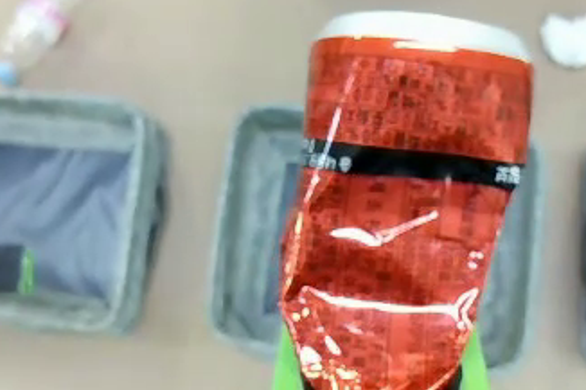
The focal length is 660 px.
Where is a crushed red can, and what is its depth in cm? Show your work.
Position in the image: (417, 110)
Endpoints: (283, 282), (477, 309)
Span in pixels = sqrt((477 - 283)^2 + (309 - 282)^2) = 196 px
True span: about 4.1 cm
Depth = focal length * true span / span in pixels = 660 * 4.1 / 196 = 13.8 cm
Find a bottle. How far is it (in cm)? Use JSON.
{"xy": [42, 17], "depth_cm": 68.2}
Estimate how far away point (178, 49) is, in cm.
70.7
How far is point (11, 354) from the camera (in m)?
0.653
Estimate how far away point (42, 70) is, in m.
0.718
